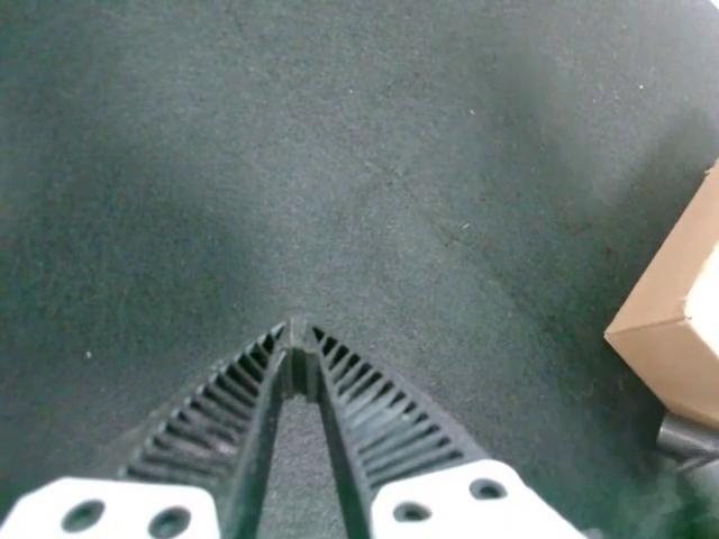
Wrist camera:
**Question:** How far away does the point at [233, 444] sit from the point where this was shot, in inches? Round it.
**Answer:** 3 inches.

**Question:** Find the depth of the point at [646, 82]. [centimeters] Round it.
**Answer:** 31 centimeters.

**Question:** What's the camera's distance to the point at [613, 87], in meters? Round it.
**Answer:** 0.30 meters.

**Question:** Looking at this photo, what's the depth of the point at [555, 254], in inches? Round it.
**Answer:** 10 inches.

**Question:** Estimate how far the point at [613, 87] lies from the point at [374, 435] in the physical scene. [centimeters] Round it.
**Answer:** 29 centimeters.

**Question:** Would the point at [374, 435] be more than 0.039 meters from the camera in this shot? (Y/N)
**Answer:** Y.

